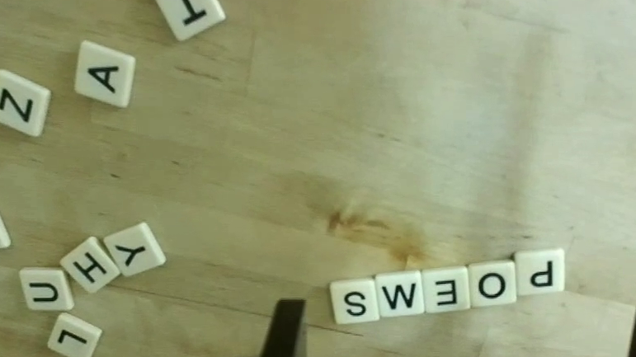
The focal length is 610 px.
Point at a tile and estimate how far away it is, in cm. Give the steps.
Pixel: (19, 102)
Edge pixels: (9, 126), (28, 80)
Size in pixels = √((28 - 9)² + (126 - 80)²) = 50 px
Real size ≈ 1.9 cm
Distance from the camera = focal length × real size / size in pixels = 610 × 1.9 / 50 = 23.2 cm
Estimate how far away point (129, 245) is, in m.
0.243
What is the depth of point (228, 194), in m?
0.237
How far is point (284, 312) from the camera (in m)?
0.146
